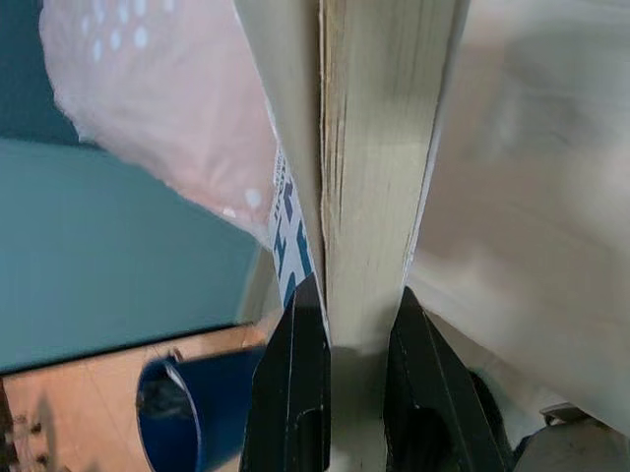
> Measure how far the spot at pixel (195, 457) and the spot at pixel (290, 320) are from each other. I need it in cm. Number only.
111.0
> Guess how far the spot at pixel (360, 300) is from the lens. I need it in cm. Number only.
7.0
> Give the depth of the spot at pixel (290, 320) relative to the camera. I need it in cm. Number only.
7.6
> How far is the spot at pixel (195, 457) beyond the spot at pixel (440, 31) as seen from the camera (cm)? Number only.
93.6
> Give an estimate of the distance between the spot at pixel (440, 31) and the spot at pixel (315, 255). I need it in cm. Number only.
3.9
> Depth estimate for the spot at pixel (331, 370), please. I need it in cm. Number only.
7.5
> how far is it the spot at pixel (360, 300) to the spot at pixel (390, 54)
I need it in cm. Number only.
4.0
